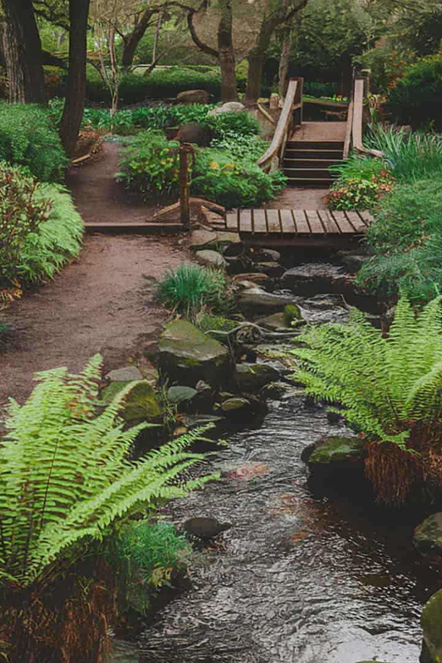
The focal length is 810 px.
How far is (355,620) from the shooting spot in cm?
375

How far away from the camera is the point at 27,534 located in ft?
9.91

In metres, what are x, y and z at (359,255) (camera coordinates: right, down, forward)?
(1.77, -0.96, 10.38)

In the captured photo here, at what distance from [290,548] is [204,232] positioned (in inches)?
265

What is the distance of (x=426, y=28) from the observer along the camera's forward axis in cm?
1941

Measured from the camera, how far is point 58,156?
1208 cm

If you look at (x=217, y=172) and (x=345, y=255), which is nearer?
(x=345, y=255)

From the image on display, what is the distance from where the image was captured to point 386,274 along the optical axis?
326 inches

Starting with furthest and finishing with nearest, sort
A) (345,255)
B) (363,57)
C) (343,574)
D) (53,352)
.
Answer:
(363,57) → (345,255) → (53,352) → (343,574)

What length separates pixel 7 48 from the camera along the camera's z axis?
13811 millimetres

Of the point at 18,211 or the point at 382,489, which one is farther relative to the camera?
the point at 18,211

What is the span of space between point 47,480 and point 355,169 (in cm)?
1089

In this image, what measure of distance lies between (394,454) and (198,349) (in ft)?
7.00

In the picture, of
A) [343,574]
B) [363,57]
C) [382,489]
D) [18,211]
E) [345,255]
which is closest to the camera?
[343,574]

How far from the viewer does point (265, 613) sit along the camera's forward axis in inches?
149

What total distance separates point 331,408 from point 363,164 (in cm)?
820

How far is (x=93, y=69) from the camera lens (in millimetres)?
25524

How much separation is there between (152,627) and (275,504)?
1362mm

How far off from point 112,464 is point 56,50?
91.1ft

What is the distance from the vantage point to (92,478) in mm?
3292

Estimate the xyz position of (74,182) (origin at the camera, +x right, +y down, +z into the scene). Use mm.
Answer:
(-2401, -2437, 13790)

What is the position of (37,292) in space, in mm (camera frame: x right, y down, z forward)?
(-1747, -363, 7938)
